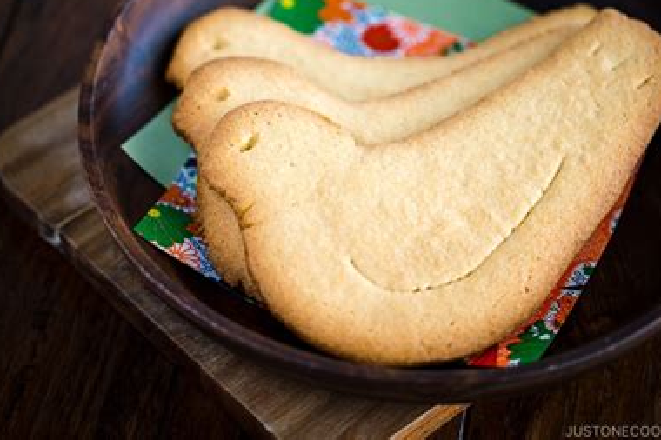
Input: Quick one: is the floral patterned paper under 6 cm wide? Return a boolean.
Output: False
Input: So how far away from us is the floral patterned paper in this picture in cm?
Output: About 38.3 cm
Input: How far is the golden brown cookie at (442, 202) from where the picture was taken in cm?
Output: About 31.7 cm
